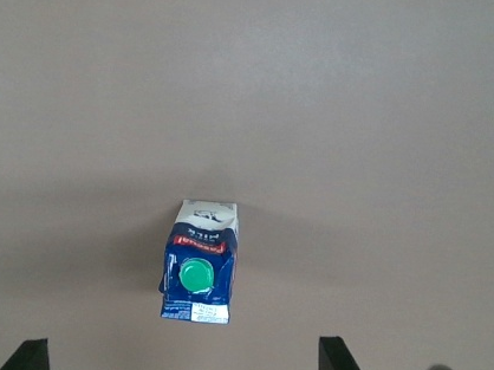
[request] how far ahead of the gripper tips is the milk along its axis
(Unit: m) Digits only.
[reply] 0.275
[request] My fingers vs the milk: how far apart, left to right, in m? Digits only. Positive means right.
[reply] +0.001
